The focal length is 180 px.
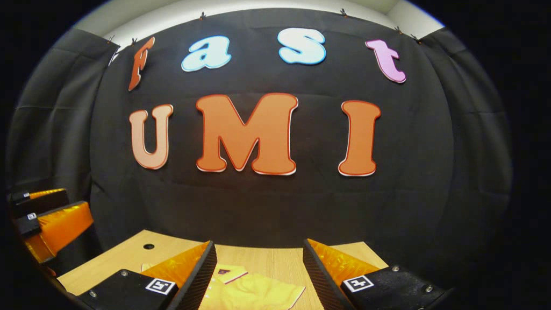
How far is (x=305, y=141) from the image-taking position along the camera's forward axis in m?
0.565

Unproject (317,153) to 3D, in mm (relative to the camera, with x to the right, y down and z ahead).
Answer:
(142, -7, 571)

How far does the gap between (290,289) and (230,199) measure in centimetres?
41.4

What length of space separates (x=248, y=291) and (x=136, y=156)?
0.730m

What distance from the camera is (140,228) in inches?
22.41

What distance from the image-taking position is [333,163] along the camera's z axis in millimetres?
577

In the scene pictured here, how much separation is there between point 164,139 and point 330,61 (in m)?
0.721

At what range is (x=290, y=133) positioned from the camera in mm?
561

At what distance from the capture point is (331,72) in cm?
55.0

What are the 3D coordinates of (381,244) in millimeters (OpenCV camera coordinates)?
(549, 477, 626)

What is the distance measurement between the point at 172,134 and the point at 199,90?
212 millimetres

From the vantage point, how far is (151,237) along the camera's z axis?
562 mm

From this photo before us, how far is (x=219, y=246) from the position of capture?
61.1cm

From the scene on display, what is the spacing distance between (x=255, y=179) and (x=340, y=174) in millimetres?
300

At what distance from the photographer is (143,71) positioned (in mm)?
541

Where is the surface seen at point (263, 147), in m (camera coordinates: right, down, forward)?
(-0.040, -0.027, 0.563)

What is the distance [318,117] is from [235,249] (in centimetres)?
65.7

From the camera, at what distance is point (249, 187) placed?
0.588 metres
